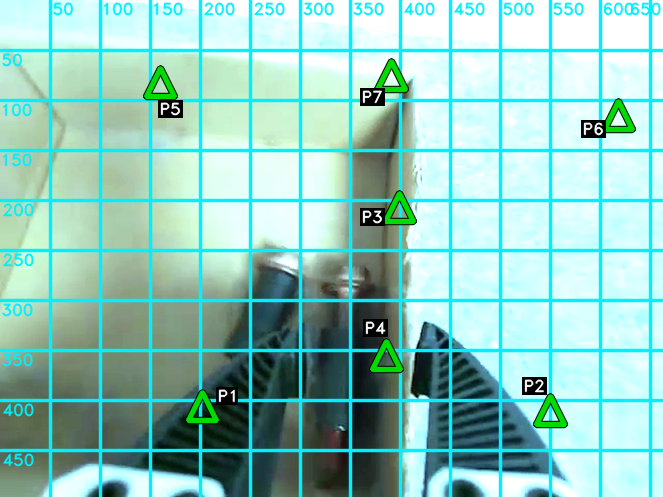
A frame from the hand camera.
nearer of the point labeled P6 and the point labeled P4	the point labeled P4
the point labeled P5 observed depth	7.5 inches
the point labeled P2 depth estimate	7.0 inches
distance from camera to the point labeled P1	3.6 inches
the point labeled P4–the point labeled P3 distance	2.2 inches
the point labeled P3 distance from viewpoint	7.0 inches
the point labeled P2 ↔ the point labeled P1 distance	5.5 inches
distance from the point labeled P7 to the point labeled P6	5.3 inches
